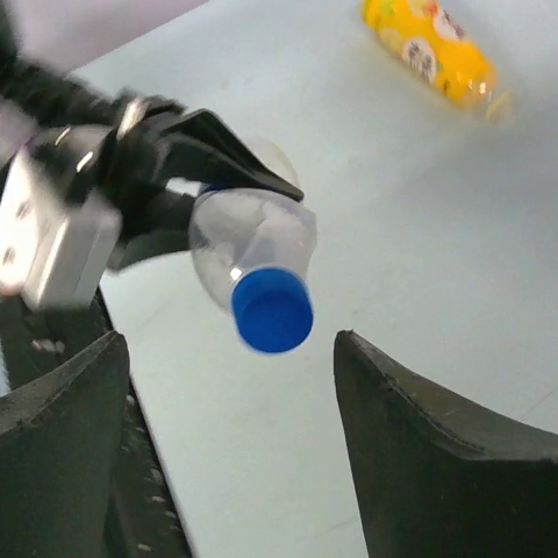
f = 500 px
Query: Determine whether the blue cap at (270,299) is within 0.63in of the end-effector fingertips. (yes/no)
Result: No
